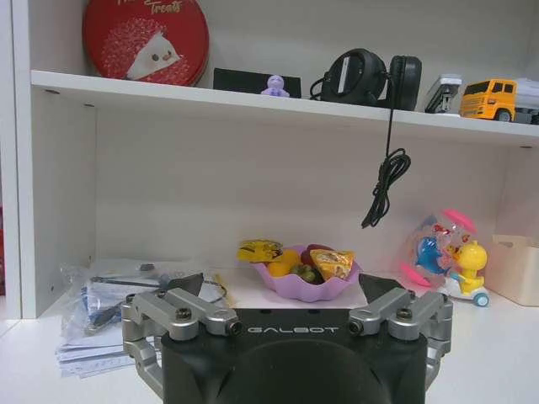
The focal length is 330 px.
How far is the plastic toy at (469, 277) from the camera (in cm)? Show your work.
Real span ≈ 10.7 cm
Edges: (462, 298), (481, 247)
Span in pixels = √((481 - 462)² + (298 - 247)²) = 54 px
Distance = focal length · real span / span in pixels = 330 · 10.7 / 54 = 65.4 cm
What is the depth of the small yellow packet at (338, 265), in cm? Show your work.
Real span ≈ 6.6 cm
Edges: (315, 264), (351, 266)
Span in pixels = √((351 - 315)² + (266 - 264)²) = 36 px
Distance = focal length · real span / span in pixels = 330 · 6.6 / 36 = 60.5 cm
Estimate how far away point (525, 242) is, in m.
0.68
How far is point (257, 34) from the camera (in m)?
0.67
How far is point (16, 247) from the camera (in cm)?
44.9
